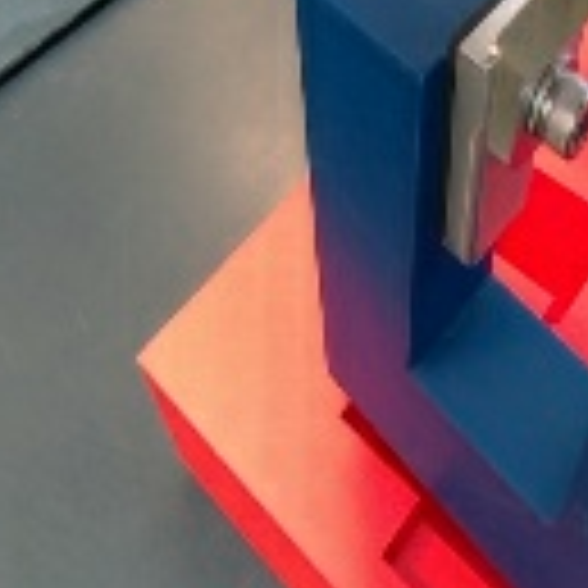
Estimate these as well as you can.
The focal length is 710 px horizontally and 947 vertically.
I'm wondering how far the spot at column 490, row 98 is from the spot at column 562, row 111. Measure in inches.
~0.5 inches
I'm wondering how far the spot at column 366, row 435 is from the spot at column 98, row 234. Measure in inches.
~6.8 inches
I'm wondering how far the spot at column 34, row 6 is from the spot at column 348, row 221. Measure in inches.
~12.8 inches
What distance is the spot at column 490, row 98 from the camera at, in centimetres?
~11.5 centimetres
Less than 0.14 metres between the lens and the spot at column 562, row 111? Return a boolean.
True
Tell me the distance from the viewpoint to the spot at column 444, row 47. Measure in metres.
~0.117 metres
